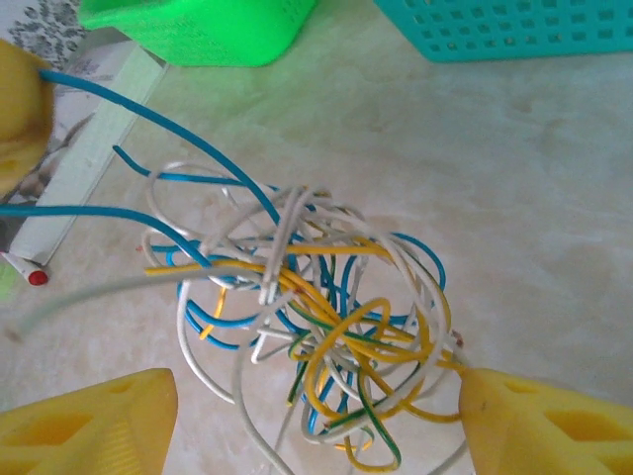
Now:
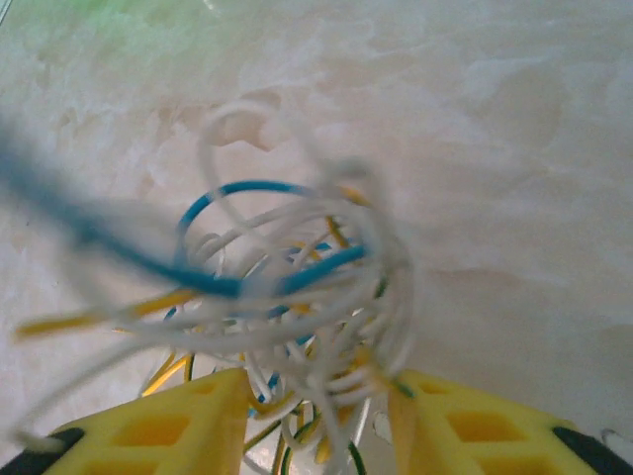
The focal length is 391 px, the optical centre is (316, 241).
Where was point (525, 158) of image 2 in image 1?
[584, 307]
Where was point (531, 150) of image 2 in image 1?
[588, 302]
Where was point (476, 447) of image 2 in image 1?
on the gripper
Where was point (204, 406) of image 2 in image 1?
on the gripper
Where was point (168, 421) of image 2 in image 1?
on the gripper
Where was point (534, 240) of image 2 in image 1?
[588, 365]
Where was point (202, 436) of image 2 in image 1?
on the gripper
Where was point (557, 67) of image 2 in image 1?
[607, 248]
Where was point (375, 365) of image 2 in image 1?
moved
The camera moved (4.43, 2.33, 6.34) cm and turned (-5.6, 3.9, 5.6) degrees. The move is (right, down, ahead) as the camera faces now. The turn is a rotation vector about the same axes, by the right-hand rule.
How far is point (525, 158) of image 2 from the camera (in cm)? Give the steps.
In image 1: (584, 307)
Lens distortion: small
With the camera's turn undone = (584, 307) rotated by (5.6, -3.9, -5.6) degrees = (548, 243)
Parallax in y = 243 - 158 = 85 px
Pixels from centre = 243 - 241 = 2 px
Depth = (focal length * move down - pixels from centre * move ahead) / parallax = (391 * 2.33 - 2 * 6.34) / 85 = (911.03 - 12.68) / 85 = 898.35 / 85 = 10.6 cm
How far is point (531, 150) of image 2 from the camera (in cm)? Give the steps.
In image 1: (588, 302)
Lens distortion: small
With the camera's turn undone = (588, 302) rotated by (5.6, -3.9, -5.6) degrees = (551, 237)
Parallax in y = 237 - 150 = 87 px
Pixels from centre = 237 - 241 = -4 px
Depth = (focal length * move down - pixels from centre * move ahead) / parallax = (391 * 2.33 - (-4) * 6.34) / 87 = (911.03 - (-25.36)) / 87 = 936.39 / 87 = 10.8 cm
